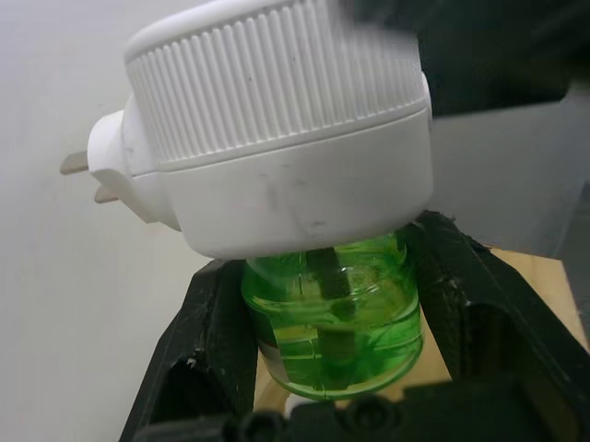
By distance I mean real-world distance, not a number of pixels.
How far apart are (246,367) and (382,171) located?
0.051 m

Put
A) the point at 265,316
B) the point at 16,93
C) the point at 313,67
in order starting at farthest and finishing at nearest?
1. the point at 16,93
2. the point at 265,316
3. the point at 313,67

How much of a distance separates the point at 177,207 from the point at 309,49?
0.034 m

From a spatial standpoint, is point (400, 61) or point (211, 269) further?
point (211, 269)

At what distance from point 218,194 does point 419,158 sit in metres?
0.034

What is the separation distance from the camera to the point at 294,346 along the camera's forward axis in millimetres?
78

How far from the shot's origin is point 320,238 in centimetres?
6.1

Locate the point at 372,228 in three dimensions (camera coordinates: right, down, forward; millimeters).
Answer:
(13, 2, 61)

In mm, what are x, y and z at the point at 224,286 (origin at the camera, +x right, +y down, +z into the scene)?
(-15, 14, 75)

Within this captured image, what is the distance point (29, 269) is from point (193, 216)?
0.167m

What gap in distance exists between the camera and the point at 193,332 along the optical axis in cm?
6.4

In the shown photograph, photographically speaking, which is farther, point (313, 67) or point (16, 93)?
point (16, 93)

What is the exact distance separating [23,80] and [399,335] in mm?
181

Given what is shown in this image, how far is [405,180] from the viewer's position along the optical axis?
6.0 centimetres

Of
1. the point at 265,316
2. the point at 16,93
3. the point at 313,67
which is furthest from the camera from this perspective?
the point at 16,93

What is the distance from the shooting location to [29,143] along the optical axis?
164mm

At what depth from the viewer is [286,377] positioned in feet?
0.272

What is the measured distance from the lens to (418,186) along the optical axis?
0.202ft

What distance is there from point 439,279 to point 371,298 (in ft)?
0.048

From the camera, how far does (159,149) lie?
0.206 feet

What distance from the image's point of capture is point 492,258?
6.8cm

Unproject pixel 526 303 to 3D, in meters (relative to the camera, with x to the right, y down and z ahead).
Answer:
(0.039, 0.014, 0.060)

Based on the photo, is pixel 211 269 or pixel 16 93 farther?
pixel 16 93
